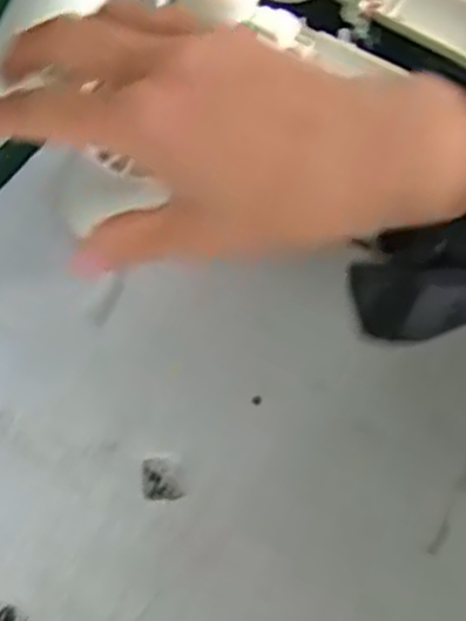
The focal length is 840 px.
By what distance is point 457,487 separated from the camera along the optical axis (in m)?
0.344

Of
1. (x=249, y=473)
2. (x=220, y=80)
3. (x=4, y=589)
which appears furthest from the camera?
(x=249, y=473)

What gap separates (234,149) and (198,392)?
0.408 feet

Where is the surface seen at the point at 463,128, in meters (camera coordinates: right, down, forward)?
(0.072, -0.057, 0.264)

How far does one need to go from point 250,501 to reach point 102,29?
7.34 inches

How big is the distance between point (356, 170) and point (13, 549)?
185mm

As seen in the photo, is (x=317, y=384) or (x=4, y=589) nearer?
(x=4, y=589)

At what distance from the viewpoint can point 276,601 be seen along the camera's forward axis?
0.323 m

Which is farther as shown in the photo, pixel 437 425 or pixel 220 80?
pixel 437 425

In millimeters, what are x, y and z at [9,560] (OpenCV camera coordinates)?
(-82, 91, 313)

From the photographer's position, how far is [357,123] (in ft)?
0.862

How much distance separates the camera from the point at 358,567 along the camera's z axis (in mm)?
331

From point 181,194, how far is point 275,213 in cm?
3.1

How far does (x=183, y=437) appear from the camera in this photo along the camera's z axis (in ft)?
1.129

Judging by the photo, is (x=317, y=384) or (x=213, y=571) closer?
(x=213, y=571)

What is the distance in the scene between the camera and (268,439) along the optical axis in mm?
347

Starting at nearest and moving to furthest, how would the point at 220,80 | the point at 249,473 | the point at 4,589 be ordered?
1. the point at 220,80
2. the point at 4,589
3. the point at 249,473

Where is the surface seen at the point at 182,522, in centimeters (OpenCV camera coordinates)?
(-2.0, 8.0, 32.9)

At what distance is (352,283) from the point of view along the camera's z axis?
0.309 metres

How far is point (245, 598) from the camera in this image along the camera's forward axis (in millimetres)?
322

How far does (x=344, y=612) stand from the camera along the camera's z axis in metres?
0.323

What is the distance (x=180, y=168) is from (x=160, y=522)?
0.457 ft
